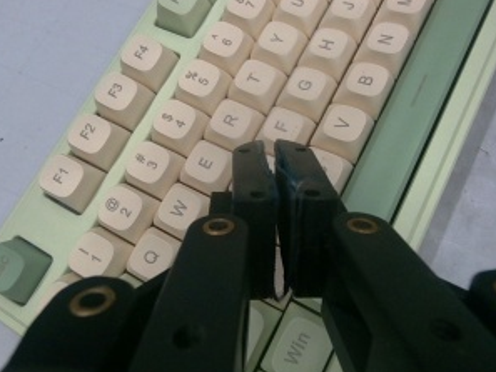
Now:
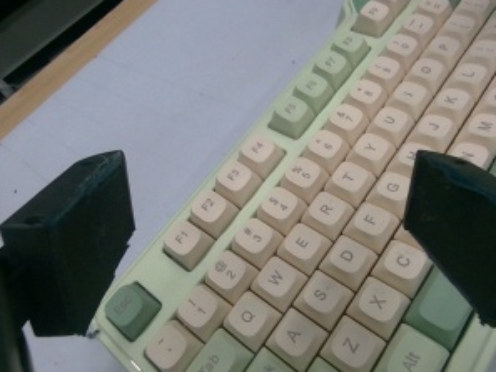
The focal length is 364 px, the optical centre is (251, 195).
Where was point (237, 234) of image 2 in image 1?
[129, 163]
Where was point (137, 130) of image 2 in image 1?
[2, 48]
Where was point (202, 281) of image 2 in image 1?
[97, 223]
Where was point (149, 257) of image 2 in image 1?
[28, 204]
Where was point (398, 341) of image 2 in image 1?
hidden
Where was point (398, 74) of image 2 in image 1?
out of view
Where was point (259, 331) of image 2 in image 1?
[165, 270]
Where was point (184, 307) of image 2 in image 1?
[75, 258]
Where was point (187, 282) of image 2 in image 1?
[79, 228]
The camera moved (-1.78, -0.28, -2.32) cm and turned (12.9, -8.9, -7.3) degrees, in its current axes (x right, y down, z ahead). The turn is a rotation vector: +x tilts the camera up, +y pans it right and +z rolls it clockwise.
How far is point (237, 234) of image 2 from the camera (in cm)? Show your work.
In image 1: (129, 163)
Lens distortion: small
Without the rotation = (129, 163) rotated by (-12.9, 8.9, 7.3) degrees = (189, 234)
Shift in x = 189 - 237 = -48 px
Pixels from centre = 189 - 251 = -62 px
Depth = (focal length * move right - pixels from centre * move ahead) / shift = (364 * (-1.78) - (-62) * (-2.32)) / (-48) = (-647.92 - 143.84) / (-48) = -791.76 / (-48) = 16.5 cm
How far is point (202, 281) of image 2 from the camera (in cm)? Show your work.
In image 1: (97, 223)
Lens distortion: small
Without the rotation = (97, 223) rotated by (-12.9, 8.9, 7.3) degrees = (148, 288)
Shift in x = 148 - 202 = -54 px
Pixels from centre = 148 - 251 = -103 px
Depth = (focal length * move right - pixels from centre * move ahead) / shift = (364 * (-1.78) - (-103) * (-2.32)) / (-54) = (-647.92 - 238.96) / (-54) = -886.88 / (-54) = 16.4 cm
